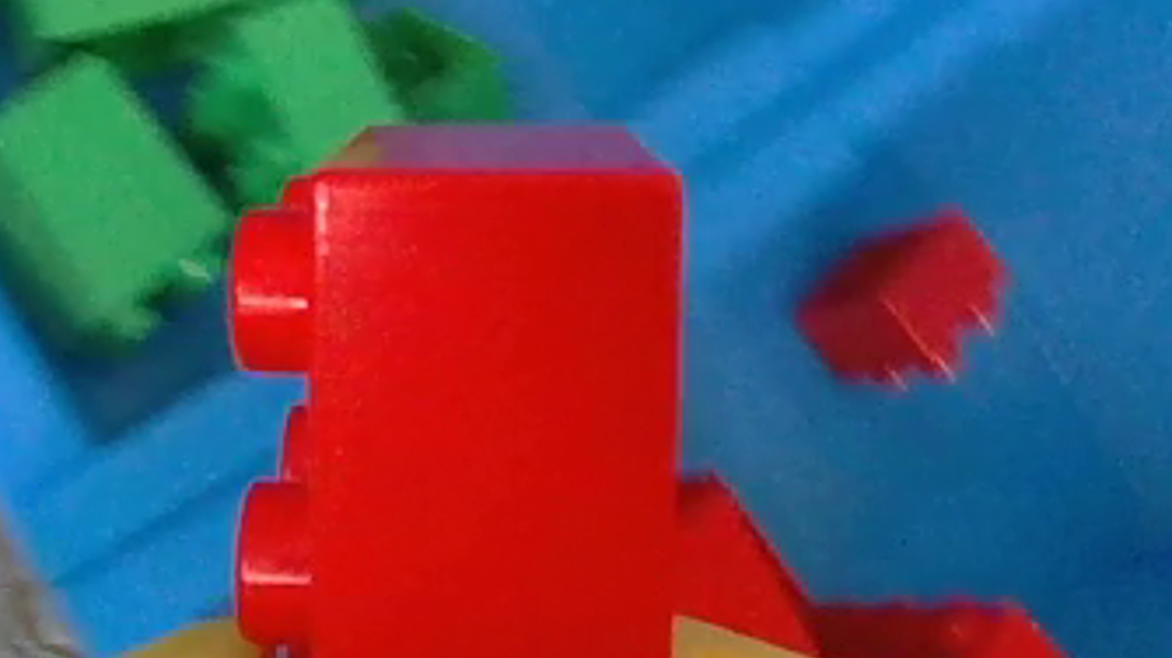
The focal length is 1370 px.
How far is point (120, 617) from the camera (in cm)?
18.6
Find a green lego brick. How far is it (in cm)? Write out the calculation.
Pixel: (99, 225)
Edge pixels: (10, 103), (157, 299)
Apparent span = sqrt((157 - 10)**2 + (299 - 103)**2) = 245 px
Actual span ~ 4.1 cm
Depth = focal length * actual span / apparent span = 1370 * 4.1 / 245 = 22.9 cm
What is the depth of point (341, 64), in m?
0.234
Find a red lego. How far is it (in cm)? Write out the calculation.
Pixel: (900, 299)
Edge pixels: (842, 375), (980, 236)
Apparent span = sqrt((980 - 842)**2 + (375 - 236)**2) = 196 px
Actual span ~ 4.2 cm
Depth = focal length * actual span / apparent span = 1370 * 4.2 / 196 = 29.4 cm
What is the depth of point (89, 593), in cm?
18.8
